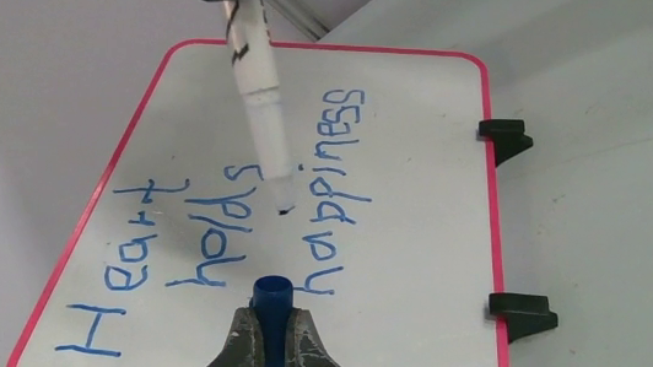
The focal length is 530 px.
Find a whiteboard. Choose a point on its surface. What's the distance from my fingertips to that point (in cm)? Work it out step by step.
Where the fingertips would meet: at (281, 323), depth ≈ 14.9 cm
Whiteboard: at (382, 247), depth ≈ 33.5 cm
Ahead = object depth - fingertip depth = 33.5 - 14.9 = 18.6 cm
Right of the fingertips ≈ 6.2 cm
Down from the fingertips ≈ -2.4 cm
Total distance = √(ahead² + right² + down²) = √(18.6² + 6.2² + (-2.4)²) = 19.8 cm
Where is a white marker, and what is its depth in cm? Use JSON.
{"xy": [246, 11], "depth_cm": 11.5}
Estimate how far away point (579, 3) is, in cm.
41.9
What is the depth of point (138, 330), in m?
0.311
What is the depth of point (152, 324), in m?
0.313
